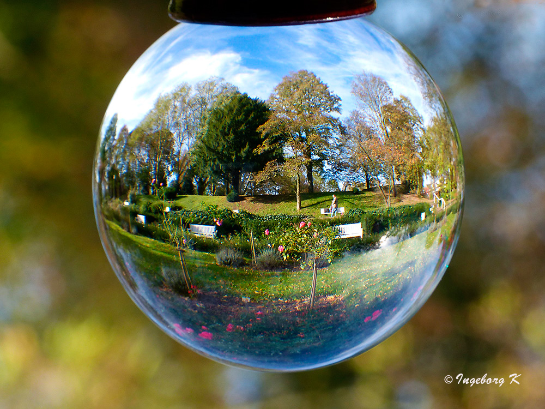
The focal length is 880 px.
the crystal sphere near (x=278, y=191) camera distance (millimetres): 181
the crystal sphere near (x=278, y=191) aperture needed (millimetres): 80
